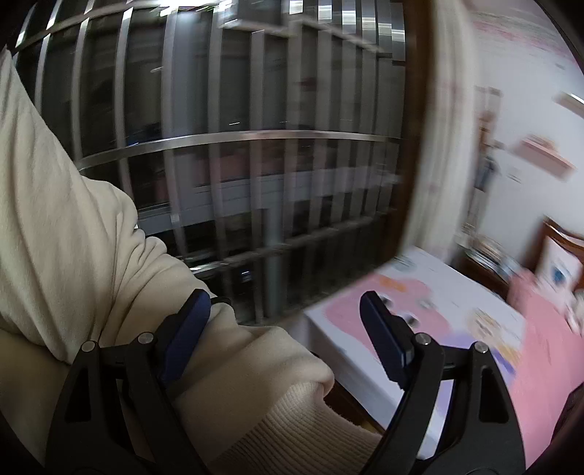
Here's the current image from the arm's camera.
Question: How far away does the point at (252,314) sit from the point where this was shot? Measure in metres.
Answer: approximately 0.928 metres

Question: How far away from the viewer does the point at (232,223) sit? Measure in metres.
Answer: approximately 0.667 metres

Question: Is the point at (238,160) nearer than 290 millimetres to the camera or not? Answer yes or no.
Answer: no

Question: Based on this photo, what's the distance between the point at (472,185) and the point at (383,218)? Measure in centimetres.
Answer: approximately 65.2 centimetres

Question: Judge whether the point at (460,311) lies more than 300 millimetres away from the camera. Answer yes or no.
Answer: yes

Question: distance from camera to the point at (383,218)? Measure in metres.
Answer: approximately 1.167 metres

